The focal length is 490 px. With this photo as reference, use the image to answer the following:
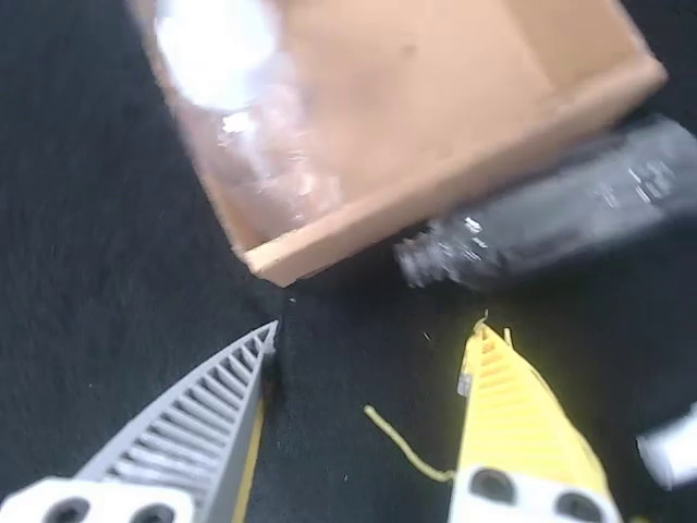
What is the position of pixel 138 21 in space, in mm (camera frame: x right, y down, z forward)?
(-104, -123, 262)

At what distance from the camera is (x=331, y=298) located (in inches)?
8.57

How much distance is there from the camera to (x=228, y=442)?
8.9 cm

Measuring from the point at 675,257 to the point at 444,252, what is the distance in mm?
101

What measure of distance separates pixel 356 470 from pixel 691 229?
0.565 feet

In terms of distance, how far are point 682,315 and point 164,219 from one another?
0.751 ft

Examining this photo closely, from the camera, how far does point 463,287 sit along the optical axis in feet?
0.70

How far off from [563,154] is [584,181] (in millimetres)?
18

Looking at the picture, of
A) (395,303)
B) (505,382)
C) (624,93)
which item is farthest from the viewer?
(395,303)

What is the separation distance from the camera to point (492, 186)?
0.20 meters

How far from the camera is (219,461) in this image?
0.277 feet

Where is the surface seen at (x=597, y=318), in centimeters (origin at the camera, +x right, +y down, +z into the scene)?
(10.8, 2.6, 20.6)

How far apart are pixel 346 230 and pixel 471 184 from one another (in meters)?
0.06

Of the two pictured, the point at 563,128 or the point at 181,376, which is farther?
the point at 181,376

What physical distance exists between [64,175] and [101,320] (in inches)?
3.03

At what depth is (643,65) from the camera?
0.562 feet

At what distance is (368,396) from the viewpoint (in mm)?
207

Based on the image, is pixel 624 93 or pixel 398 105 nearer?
pixel 624 93

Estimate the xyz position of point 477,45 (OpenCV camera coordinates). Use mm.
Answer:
(67, -100, 236)

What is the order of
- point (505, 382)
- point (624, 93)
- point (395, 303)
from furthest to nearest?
point (395, 303) > point (624, 93) > point (505, 382)

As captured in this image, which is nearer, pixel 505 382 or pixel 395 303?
pixel 505 382

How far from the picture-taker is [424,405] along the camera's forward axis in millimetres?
204

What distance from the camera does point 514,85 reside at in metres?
0.23
